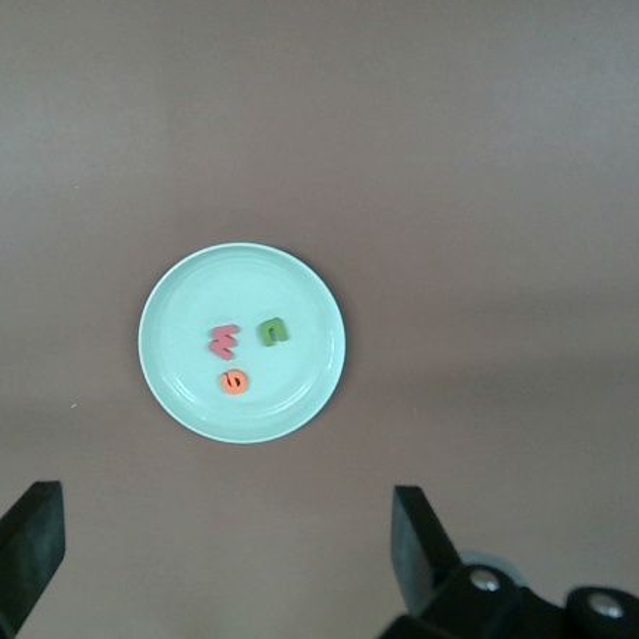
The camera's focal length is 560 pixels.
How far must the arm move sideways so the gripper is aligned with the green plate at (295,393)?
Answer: 4.0 cm right
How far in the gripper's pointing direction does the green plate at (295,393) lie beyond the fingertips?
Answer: Approximately 38.6 cm
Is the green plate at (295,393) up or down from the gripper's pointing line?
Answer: Down
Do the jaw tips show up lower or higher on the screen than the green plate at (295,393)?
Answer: Lower
